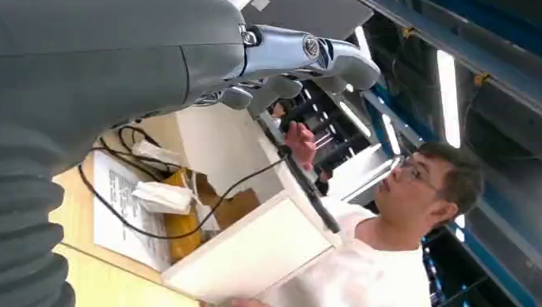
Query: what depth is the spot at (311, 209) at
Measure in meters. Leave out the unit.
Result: 0.515
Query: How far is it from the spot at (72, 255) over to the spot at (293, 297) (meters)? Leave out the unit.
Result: 0.450
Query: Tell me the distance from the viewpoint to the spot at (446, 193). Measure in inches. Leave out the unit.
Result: 26.8
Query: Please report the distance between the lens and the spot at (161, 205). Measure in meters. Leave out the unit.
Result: 0.578
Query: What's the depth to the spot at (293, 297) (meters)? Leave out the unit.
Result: 0.697
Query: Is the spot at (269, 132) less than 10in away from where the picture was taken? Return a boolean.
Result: False
